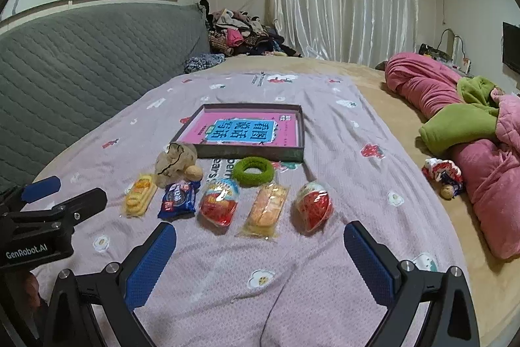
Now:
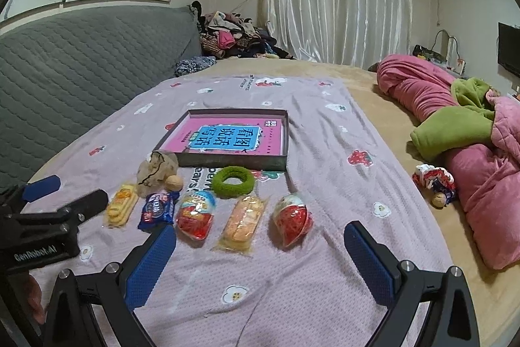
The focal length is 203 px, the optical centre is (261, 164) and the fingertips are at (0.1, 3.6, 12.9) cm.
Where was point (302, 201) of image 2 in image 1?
[323, 187]
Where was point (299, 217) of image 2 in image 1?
[321, 203]
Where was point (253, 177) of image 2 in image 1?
[272, 167]
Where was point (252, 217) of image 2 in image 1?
[276, 203]
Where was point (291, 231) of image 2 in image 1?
[314, 216]
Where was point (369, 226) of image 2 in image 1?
[384, 213]
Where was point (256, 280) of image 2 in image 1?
[281, 264]
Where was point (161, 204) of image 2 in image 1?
[182, 192]
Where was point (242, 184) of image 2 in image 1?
[262, 174]
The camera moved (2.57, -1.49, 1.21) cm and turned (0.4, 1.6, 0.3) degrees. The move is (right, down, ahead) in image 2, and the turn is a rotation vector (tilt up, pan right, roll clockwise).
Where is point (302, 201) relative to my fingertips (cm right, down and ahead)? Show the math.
Same point in image 1: (323, 187)
Lens distortion: too large to triangulate
Depth by eye ≈ 27.2 cm
Right of the camera = (x - centre x) × depth / focal length = (302 - 261) × 27.2 / 203 = 5.5 cm
Down from the camera = (y - centre y) × depth / focal length = (201 - 164) × 27.2 / 203 = 5.0 cm
Offset = (right, down, depth) - fingertips = (5.5, 5.0, 27.2) - (0.1, 3.6, 12.9) = (5.4, 1.4, 14.3) cm
Between the fingers? no
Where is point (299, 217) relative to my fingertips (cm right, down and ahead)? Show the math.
Same point in image 1: (321, 203)
Lens distortion: too large to triangulate
Depth by eye ≈ 25.1 cm
Right of the camera ≈ 4.8 cm
Down from the camera ≈ 6.8 cm
Offset = (right, down, depth) - fingertips = (4.8, 6.8, 25.1) - (0.1, 3.6, 12.9) = (4.7, 3.2, 12.2) cm
Between the fingers? no
